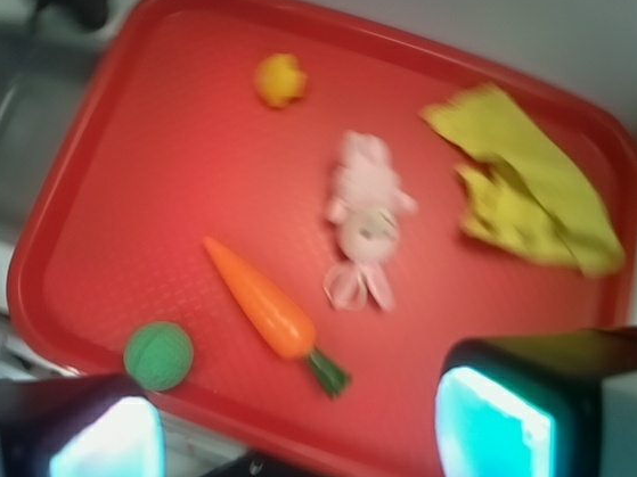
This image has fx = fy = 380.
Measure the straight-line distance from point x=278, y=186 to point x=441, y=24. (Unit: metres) About 0.163 metres, straight-line.
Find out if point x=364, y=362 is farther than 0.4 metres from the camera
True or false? False
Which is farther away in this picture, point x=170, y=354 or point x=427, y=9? I'd go with point x=427, y=9.
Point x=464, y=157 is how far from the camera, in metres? The camera is 0.273 metres from point x=464, y=157.
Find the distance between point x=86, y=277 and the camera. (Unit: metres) Around 0.245 metres.
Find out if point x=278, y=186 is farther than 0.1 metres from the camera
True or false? True
